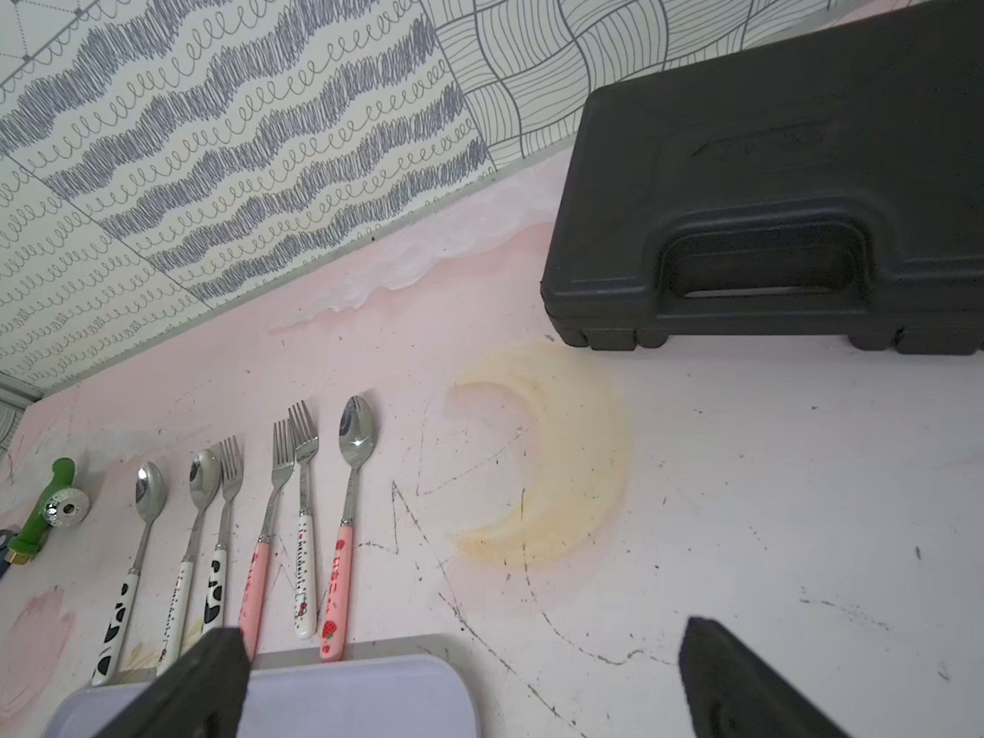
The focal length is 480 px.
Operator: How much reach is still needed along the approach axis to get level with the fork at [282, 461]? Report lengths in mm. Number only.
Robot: 283
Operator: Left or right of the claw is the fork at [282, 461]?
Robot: left
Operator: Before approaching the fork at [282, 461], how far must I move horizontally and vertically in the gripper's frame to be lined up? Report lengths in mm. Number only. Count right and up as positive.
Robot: (-158, -161)
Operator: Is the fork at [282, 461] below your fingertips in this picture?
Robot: no
